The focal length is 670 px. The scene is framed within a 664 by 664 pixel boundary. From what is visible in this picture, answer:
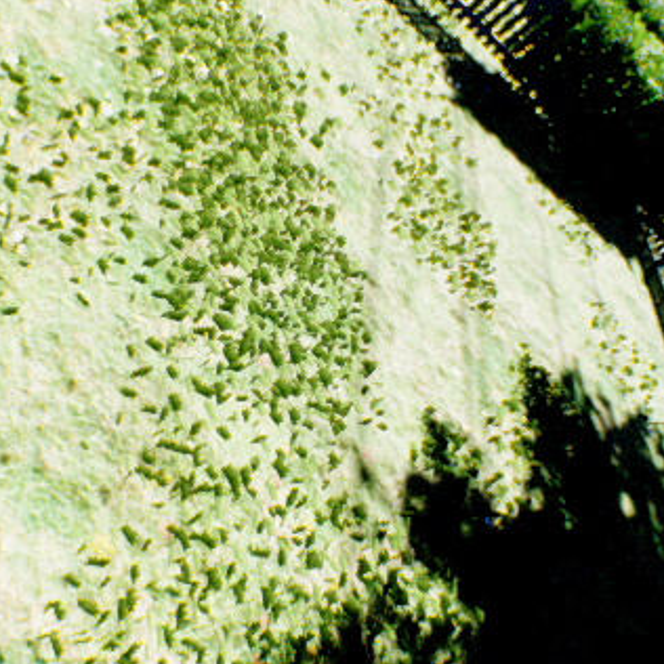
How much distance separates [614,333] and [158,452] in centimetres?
685

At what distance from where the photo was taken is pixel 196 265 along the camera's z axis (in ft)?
12.9

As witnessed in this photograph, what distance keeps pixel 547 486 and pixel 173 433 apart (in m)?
3.54

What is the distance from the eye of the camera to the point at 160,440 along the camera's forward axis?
128 inches

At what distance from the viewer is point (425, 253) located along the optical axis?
240 inches

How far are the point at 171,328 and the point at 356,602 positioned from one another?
177 centimetres

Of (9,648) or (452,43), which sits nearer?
(9,648)

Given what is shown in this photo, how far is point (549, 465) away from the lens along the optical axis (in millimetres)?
5836

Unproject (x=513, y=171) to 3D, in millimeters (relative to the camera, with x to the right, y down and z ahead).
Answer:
(2339, -2095, 8730)

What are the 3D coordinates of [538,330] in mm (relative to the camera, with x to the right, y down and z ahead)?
(2111, -28, 7023)

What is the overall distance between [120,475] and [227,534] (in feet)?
2.07

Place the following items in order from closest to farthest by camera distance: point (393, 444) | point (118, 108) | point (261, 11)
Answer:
point (118, 108) < point (393, 444) < point (261, 11)

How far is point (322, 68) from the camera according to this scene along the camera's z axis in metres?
6.27

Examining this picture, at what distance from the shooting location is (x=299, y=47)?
6.20 metres

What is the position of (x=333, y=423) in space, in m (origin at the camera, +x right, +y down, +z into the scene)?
(0.00, 0.56, 4.26)

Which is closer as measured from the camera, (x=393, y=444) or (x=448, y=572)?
(x=448, y=572)

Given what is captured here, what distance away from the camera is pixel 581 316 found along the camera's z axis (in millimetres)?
8028

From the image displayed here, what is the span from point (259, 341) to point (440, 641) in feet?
6.70

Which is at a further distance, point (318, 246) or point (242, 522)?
point (318, 246)

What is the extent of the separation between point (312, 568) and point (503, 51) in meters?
8.54

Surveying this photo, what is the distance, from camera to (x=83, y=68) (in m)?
4.07

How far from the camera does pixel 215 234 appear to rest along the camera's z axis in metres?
4.21

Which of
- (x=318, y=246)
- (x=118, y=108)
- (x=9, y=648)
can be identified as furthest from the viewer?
(x=318, y=246)
